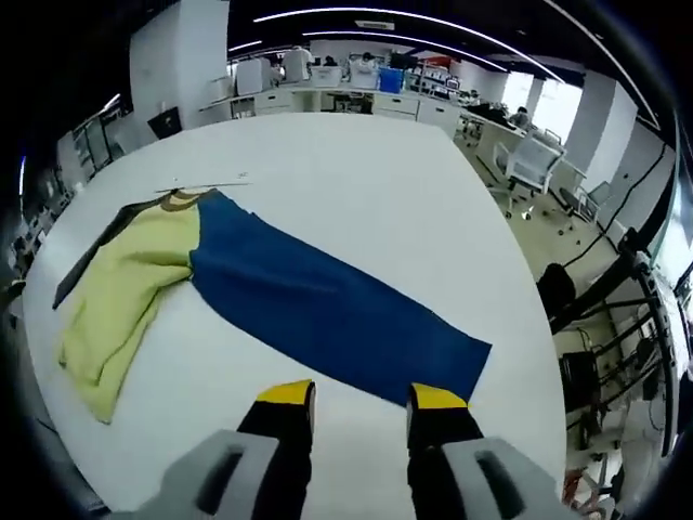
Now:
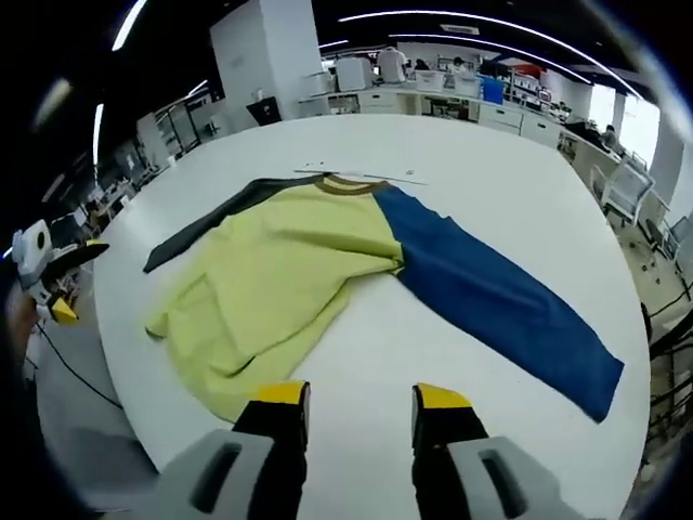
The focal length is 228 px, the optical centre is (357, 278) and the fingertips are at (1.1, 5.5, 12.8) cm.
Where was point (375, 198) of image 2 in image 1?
[198, 209]
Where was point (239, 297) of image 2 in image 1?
[99, 318]
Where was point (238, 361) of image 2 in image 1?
[96, 371]
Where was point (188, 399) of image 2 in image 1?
[82, 410]
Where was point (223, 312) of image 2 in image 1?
[87, 333]
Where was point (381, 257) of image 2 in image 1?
[182, 266]
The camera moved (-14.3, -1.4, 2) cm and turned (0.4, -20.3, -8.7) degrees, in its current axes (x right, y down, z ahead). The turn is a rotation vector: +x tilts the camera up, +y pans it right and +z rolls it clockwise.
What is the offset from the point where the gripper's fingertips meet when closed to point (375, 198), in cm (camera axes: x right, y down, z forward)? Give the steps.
Match in image 1: (198, 209)
Lens distortion: too large to triangulate
Estimated depth ≈ 32.9 cm
Right of the camera ≈ 2.7 cm
Down from the camera ≈ -12.0 cm
From the fingertips = (right, down, depth) − fingertips = (2.7, -12.0, 32.9) − (1.1, 5.5, 12.8) = (1.6, -17.5, 20.1) cm
Between the fingers? no
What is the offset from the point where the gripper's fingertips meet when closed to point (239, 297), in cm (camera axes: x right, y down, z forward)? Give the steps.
Match in image 1: (99, 318)
Lens distortion: too large to triangulate
Estimated depth ≈ 24.3 cm
Right of the camera ≈ -13.8 cm
Down from the camera ≈ 2.3 cm
From the fingertips = (right, down, depth) − fingertips = (-13.8, 2.3, 24.3) − (1.1, 5.5, 12.8) = (-14.9, -3.2, 11.5) cm
Between the fingers? no
